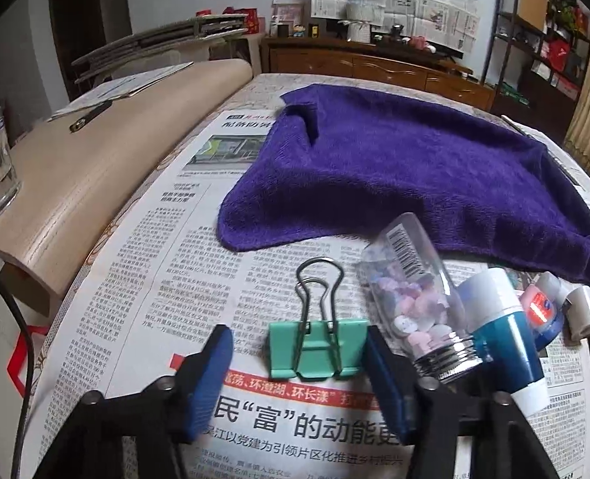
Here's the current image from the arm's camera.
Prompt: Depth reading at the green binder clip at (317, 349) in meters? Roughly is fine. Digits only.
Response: 0.10

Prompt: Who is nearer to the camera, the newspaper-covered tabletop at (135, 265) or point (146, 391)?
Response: point (146, 391)

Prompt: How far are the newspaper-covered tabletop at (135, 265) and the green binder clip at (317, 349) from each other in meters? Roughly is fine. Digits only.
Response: 0.12

